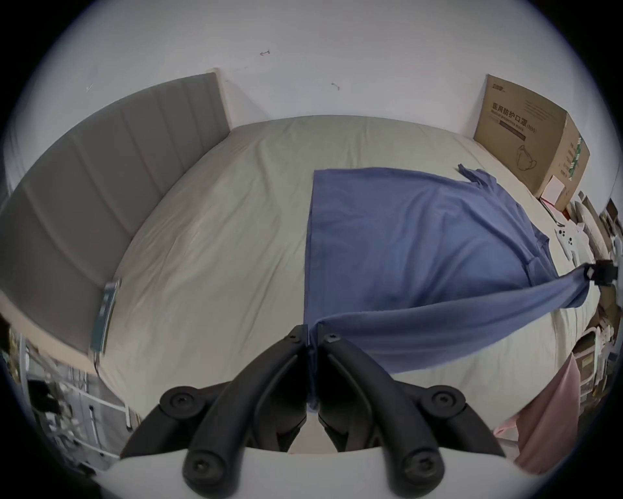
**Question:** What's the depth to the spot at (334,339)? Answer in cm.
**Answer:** Roughly 8.7cm.

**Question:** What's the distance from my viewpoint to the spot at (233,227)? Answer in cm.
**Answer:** 30.7cm.

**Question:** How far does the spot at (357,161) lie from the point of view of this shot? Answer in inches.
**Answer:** Looks like 16.7in.

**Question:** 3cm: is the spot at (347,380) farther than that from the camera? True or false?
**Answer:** True.

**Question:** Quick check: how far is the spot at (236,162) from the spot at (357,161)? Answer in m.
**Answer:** Roughly 0.345m.

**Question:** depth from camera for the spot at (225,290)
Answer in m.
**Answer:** The camera is 0.234m from the spot at (225,290).

